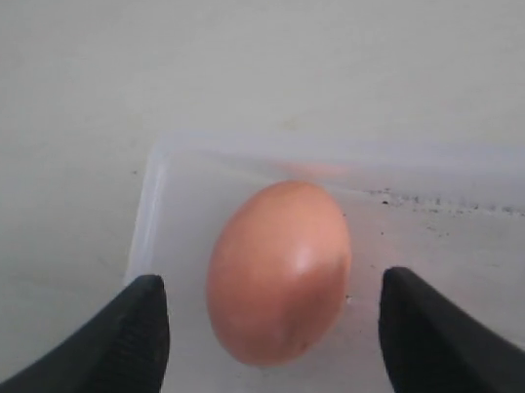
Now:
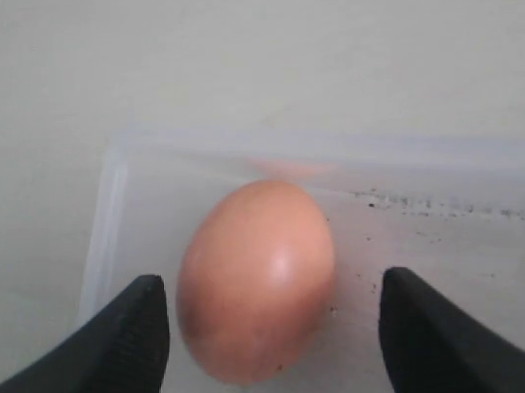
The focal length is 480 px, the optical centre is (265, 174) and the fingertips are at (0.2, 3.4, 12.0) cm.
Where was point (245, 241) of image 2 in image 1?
[269, 236]
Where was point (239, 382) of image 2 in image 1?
[260, 365]
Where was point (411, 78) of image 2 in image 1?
[420, 86]
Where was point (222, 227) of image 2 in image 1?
[248, 223]
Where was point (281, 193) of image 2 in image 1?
[303, 192]
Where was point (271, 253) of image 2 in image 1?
[292, 246]
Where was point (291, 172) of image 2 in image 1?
[309, 172]
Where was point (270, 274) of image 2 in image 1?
[291, 265]
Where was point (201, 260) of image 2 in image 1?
[229, 253]
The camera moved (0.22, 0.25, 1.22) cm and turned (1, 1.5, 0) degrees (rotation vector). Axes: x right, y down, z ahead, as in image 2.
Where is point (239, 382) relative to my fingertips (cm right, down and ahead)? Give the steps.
Same point in image 1: (260, 365)
Lens distortion: small
With the camera's turn undone = (260, 365) rotated by (-1, -1.5, 0) degrees = (247, 375)
Shift in x = 247 - 239 = 8 px, too small to triangulate
Depth by eye ≈ 12.2 cm
Right of the camera = (x - centre x) × depth / focal length = (239 - 265) × 12.2 / 480 = -0.7 cm
Down from the camera = (y - centre y) × depth / focal length = (382 - 174) × 12.2 / 480 = 5.3 cm
From the fingertips = (right, down, depth) - fingertips = (-0.7, 5.3, 12.2) - (0.2, 3.4, 12.0) = (-0.9, 1.9, 0.2) cm
Between the fingers? no
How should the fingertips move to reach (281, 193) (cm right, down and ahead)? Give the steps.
Same point in image 1: (303, 192)
Lens distortion: small
With the camera's turn undone = (303, 192) rotated by (-1, -1.5, 0) degrees = (290, 200)
Shift in x = 290 - 281 = 9 px, too small to triangulate
Depth by eye ≈ 12.8 cm
Right of the camera = (x - centre x) × depth / focal length = (281 - 265) × 12.8 / 480 = 0.4 cm
Down from the camera = (y - centre y) × depth / focal length = (193 - 174) × 12.8 / 480 = 0.5 cm
From the fingertips = (right, down, depth) - fingertips = (0.4, 0.5, 12.8) - (0.2, 3.4, 12.0) = (0.2, -2.9, 0.8) cm
Between the fingers? no
